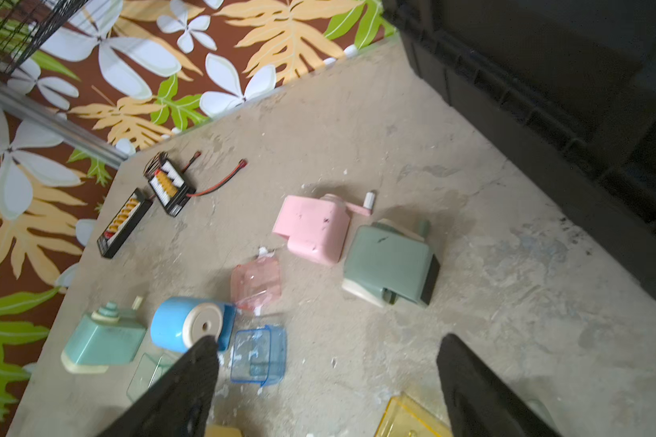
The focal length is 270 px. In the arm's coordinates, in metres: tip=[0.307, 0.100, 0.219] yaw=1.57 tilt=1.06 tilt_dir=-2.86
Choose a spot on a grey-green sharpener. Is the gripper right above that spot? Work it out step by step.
Grey-green sharpener: pixel (392, 265)
Spot straight below the gripper: (425, 360)
Offset right in the image: about -0.007 m
Offset up in the image: about 0.071 m
Image right, in the arm's axes = (cos(yaw), sin(yaw)) = (cos(1.57), sin(1.57)) = (0.001, 1.000)
Image up, in the arm's axes = (-sin(yaw), cos(yaw)) = (-1.000, 0.001)
Move = offset right * image right + offset up * image up = -0.007 * (0.001, 1.000) + 0.071 * (-1.000, 0.001) = (-0.071, -0.007) m
Goal = tip + move = (0.307, 0.100) + (-0.071, -0.007) = (0.236, 0.093) m
Distance to move = sqrt((-0.071)^2 + (-0.007)^2) = 0.071 m
Lined up (within 0.02 m)? 0.071 >= 0.02, so no
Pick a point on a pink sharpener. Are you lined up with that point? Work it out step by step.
Pink sharpener: pixel (312, 222)
Spot straight below the gripper: (425, 360)
Offset right in the image: about -0.092 m
Offset up in the image: about 0.129 m
Image right, in the arm's axes = (cos(yaw), sin(yaw)) = (cos(1.57), sin(1.57)) = (0.001, 1.000)
Image up, in the arm's axes = (-sin(yaw), cos(yaw)) = (-1.000, 0.001)
Move = offset right * image right + offset up * image up = -0.092 * (0.001, 1.000) + 0.129 * (-1.000, 0.001) = (-0.129, -0.092) m
Goal = tip + move = (0.307, 0.100) + (-0.129, -0.092) = (0.178, 0.008) m
Distance to move = sqrt((-0.129)^2 + (-0.092)^2) = 0.158 m
Lined up (within 0.02 m)? 0.158 >= 0.02, so no
